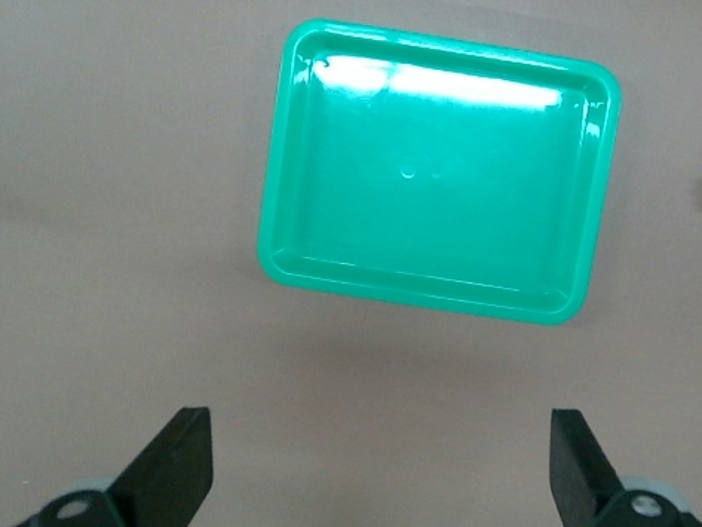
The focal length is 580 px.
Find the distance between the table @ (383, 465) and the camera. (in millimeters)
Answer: 620 mm
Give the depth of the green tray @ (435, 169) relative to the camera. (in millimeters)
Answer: 588 mm
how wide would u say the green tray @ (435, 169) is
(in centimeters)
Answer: 32.8 cm
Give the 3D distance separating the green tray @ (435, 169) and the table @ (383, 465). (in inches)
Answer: 12.8 in
